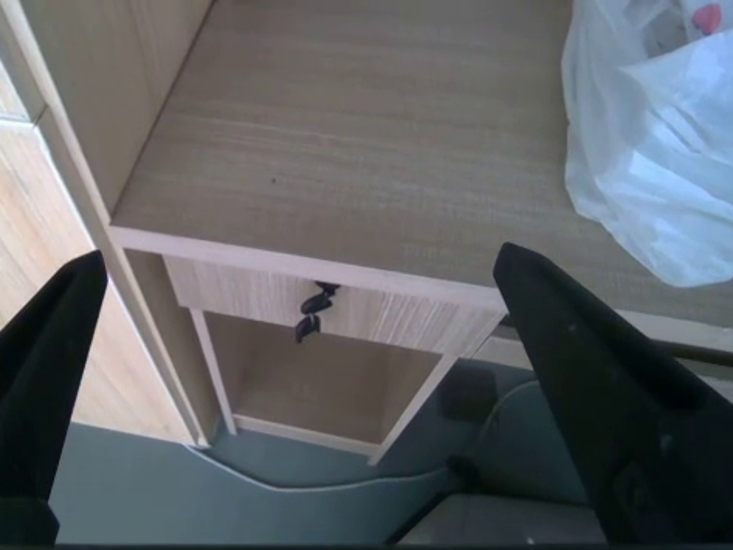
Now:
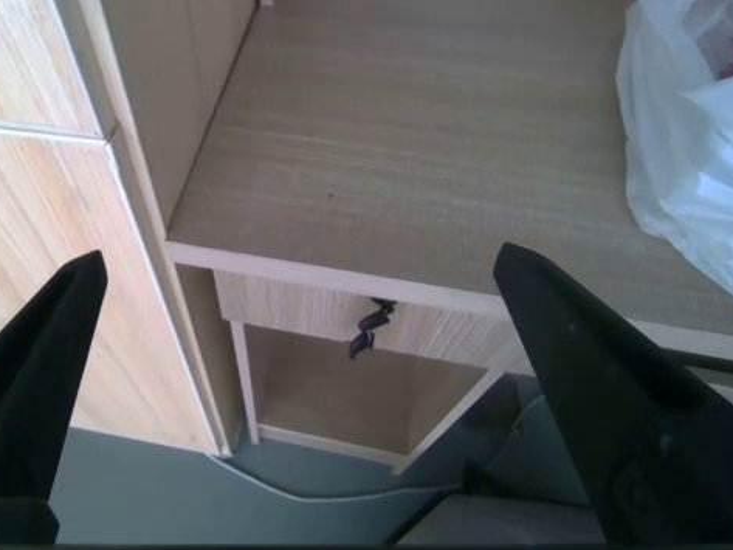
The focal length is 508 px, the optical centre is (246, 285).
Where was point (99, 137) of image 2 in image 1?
[27, 119]
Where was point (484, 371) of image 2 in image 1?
[438, 356]
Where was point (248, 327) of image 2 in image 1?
[208, 314]
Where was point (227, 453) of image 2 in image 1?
[203, 443]
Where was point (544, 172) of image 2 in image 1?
[487, 157]
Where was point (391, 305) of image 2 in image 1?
[333, 289]
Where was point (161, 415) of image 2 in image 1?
[133, 405]
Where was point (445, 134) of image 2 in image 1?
[391, 120]
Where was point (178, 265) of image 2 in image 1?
[128, 251]
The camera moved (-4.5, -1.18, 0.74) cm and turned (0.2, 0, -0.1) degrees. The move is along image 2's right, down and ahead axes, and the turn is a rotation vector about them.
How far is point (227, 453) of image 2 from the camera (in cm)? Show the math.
Match in image 1: (203, 443)
Lens distortion: small
Without the rotation = (203, 443) rotated by (-0.2, 0, 0.1) degrees = (203, 445)
Parallax in x = 203 - 227 = -24 px
Pixels from centre = 203 - 246 = -43 px
Depth = (focal length · move right - pixels from centre · move ahead) / parallax = (508 · (-4.5) - (-43) · 0.74) / (-24) = (-2286 - (-31.82)) / (-24) = -2254.18 / (-24) = 93.9 cm
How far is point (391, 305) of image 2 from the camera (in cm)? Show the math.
Match in image 1: (333, 289)
Lens distortion: small
Without the rotation = (333, 289) rotated by (-0.2, 0, 0.1) degrees = (333, 291)
Parallax in x = 333 - 391 = -58 px
Pixels from centre = 333 - 246 = 87 px
Depth = (focal length · move right - pixels from centre · move ahead) / parallax = (508 · (-4.5) - 87 · 0.74) / (-58) = (-2286 - 64.38) / (-58) = -2350.38 / (-58) = 40.5 cm
